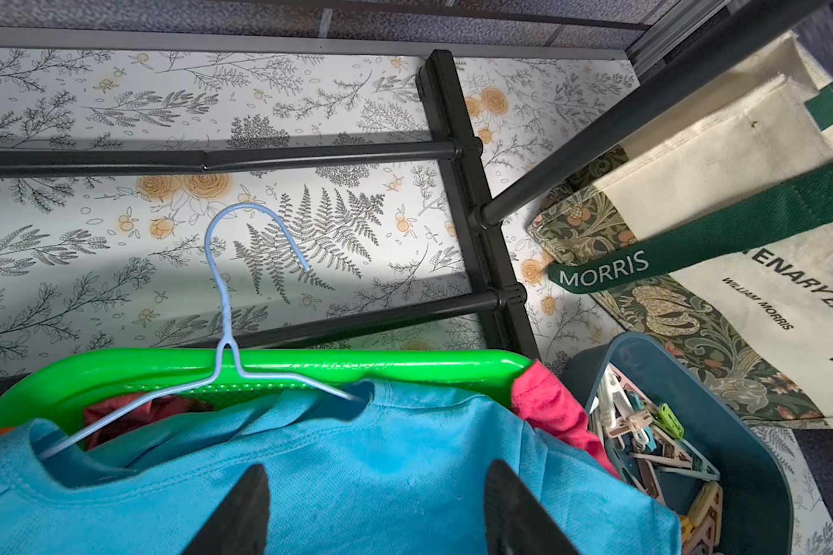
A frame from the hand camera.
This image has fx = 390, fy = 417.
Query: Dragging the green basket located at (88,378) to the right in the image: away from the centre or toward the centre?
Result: toward the centre
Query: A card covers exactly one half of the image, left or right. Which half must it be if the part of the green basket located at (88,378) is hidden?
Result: left
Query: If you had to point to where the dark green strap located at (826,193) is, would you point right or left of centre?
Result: right
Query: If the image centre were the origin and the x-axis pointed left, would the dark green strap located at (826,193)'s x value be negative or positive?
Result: negative
